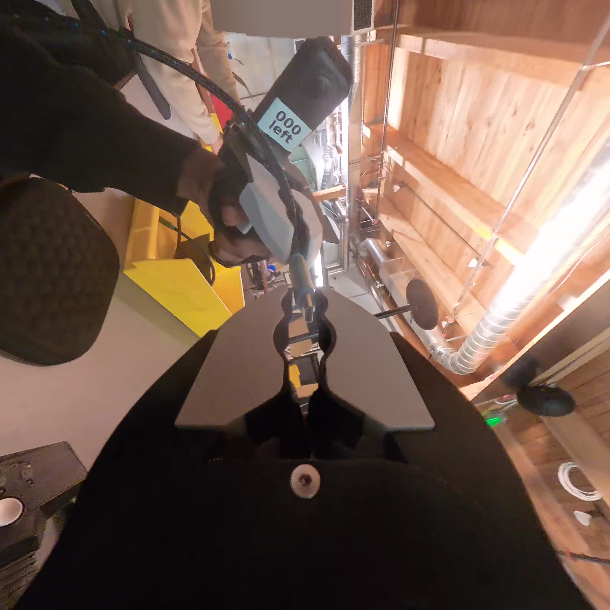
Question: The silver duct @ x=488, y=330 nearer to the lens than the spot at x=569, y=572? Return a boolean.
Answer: true

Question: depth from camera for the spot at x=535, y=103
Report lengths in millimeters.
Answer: Maybe 2260 mm.

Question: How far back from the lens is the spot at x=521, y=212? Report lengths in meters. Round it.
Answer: Close to 2.64 m.

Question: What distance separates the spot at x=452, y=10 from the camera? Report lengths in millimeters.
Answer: Depth: 2809 mm.

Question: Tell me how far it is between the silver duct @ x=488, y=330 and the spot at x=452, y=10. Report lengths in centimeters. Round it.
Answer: 349 cm

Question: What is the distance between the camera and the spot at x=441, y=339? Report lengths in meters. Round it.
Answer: 3.55 m or so.

